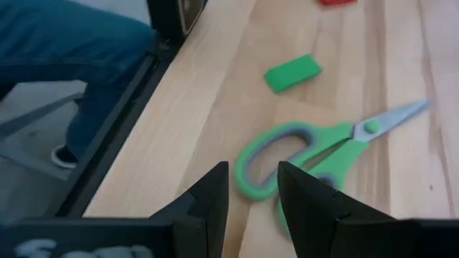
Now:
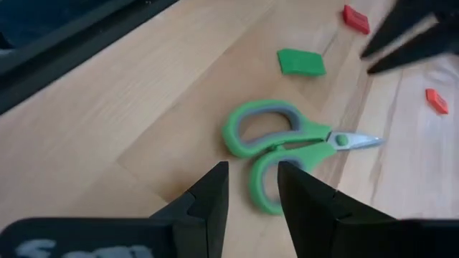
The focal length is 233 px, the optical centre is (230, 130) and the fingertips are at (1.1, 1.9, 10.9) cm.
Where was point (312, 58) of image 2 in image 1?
[301, 63]
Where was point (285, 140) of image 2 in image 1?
[304, 160]
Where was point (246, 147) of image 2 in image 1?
[263, 189]
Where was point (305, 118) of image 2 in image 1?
[317, 127]
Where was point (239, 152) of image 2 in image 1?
[258, 196]
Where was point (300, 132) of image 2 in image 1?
[317, 144]
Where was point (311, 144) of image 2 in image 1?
[337, 148]
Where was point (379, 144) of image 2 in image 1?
[425, 108]
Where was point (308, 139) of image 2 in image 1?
[329, 146]
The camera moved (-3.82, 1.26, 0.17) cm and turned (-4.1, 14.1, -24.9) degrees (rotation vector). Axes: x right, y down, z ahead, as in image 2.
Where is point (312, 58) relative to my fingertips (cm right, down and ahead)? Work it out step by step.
Match in image 1: (301, 63)
Lens distortion: small
With the camera's turn undone = (301, 63) rotated by (4.1, -14.1, 24.9) degrees = (268, 72)
Disparity in x = 268 - 312 = -44 px
Pixels from centre = 268 - 230 = 38 px
Depth = (focal length * move right - pixels from centre * move ahead) / disparity = (233 * (-3.82) - 38 * 0.17) / (-44) = (-890.06 - 6.46) / (-44) = -896.52 / (-44) = 20.4 cm
Right of the camera = (x - centre x) * depth / focal length = (312 - 230) * 20.4 / 233 = 7.2 cm
Down from the camera = (y - centre y) * depth / focal length = (58 - 130) * 20.4 / 233 = -6.3 cm
From the fingertips = (right, down, depth) - fingertips = (7.2, -6.3, 20.4) - (1.1, 1.9, 10.9) = (6.1, -8.2, 9.5) cm
Is that point where the fingertips would close? no
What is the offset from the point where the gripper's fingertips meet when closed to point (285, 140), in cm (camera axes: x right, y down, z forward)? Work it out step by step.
Match in image 1: (304, 160)
Lens distortion: small
With the camera's turn undone = (304, 160) rotated by (4.1, -14.1, 24.9) degrees = (231, 158)
Disparity in x = 231 - 285 = -54 px
Pixels from centre = 231 - 230 = 1 px
Depth = (focal length * move right - pixels from centre * move ahead) / disparity = (233 * (-3.82) - 1 * 0.17) / (-54) = (-890.06 - 0.17) / (-54) = -890.23 / (-54) = 16.5 cm
Right of the camera = (x - centre x) * depth / focal length = (285 - 230) * 16.5 / 233 = 3.9 cm
Down from the camera = (y - centre y) * depth / focal length = (140 - 130) * 16.5 / 233 = 0.7 cm
From the fingertips = (right, down, depth) - fingertips = (3.9, 0.7, 16.5) - (1.1, 1.9, 10.9) = (2.8, -1.2, 5.6) cm
Is that point where the fingertips would close? no
